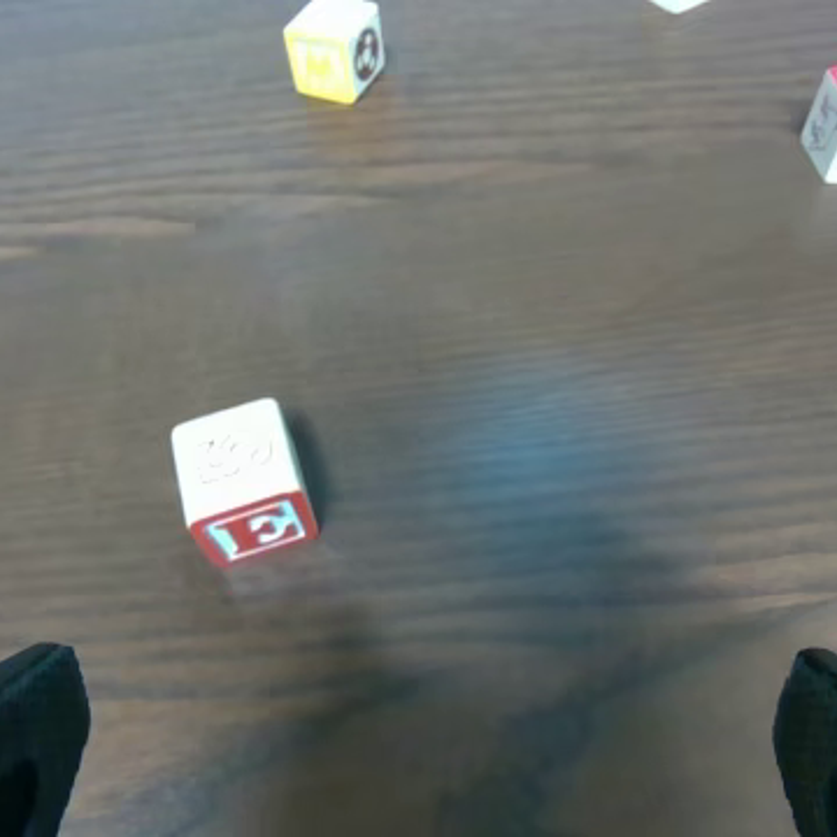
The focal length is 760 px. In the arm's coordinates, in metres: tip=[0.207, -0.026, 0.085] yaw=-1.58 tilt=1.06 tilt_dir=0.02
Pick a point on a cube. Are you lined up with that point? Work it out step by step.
Cube: pixel (342, 49)
Going straight down, the gripper lands at: (438, 801)
Offset right in the image ≈ -0.037 m
Offset up in the image ≈ 0.274 m
Image right, in the arm's axes = (cos(yaw), sin(yaw)) = (cos(-1.58), sin(-1.58)) = (-0.009, -1.000)
Image up, in the arm's axes = (-sin(yaw), cos(yaw)) = (1.000, -0.009)
Move = offset right × image right + offset up × image up = -0.037 × (-0.009, -1.000) + 0.274 × (1.000, -0.009) = (0.274, 0.035) m
Target = tip + move = (0.207, -0.026) + (0.274, 0.035) = (0.481, 0.009) m
Distance to move = √(0.274² + 0.035²) = 0.276 m
Lined up (within 0.02 m)? 0.276 ≥ 0.02, so no
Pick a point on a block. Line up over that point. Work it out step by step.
Block: pixel (245, 498)
Going straight down, the gripper lands at: (438, 801)
Offset right in the image ≈ -0.047 m
Offset up in the image ≈ 0.064 m
Image right, in the arm's axes = (cos(yaw), sin(yaw)) = (cos(-1.58), sin(-1.58)) = (-0.009, -1.000)
Image up, in the arm's axes = (-sin(yaw), cos(yaw)) = (1.000, -0.009)
Move = offset right × image right + offset up × image up = -0.047 × (-0.009, -1.000) + 0.064 × (1.000, -0.009) = (0.064, 0.046) m
Target = tip + move = (0.207, -0.026) + (0.064, 0.046) = (0.271, 0.020) m
Distance to move = √(0.064² + 0.046²) = 0.079 m
Lined up before moving (within 0.02 m)? 0.079 ≥ 0.02, so no
